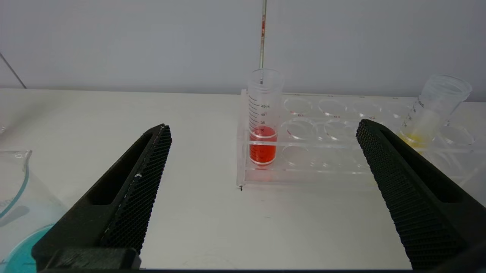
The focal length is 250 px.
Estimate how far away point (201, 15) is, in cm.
32.7
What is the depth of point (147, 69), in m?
0.38
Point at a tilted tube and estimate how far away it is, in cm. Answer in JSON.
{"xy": [429, 114], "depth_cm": 21.3}
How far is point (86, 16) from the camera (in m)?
0.33
